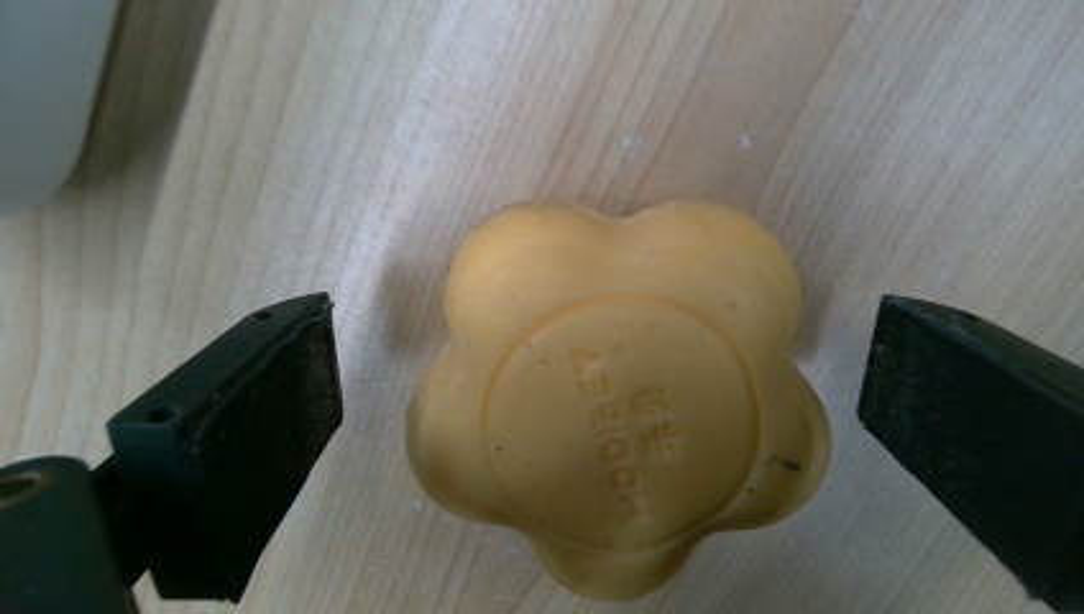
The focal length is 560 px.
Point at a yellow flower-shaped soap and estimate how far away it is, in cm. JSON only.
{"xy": [619, 425], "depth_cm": 7.4}
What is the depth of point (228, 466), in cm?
6.3
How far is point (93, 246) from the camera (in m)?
0.110
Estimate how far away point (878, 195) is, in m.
0.098
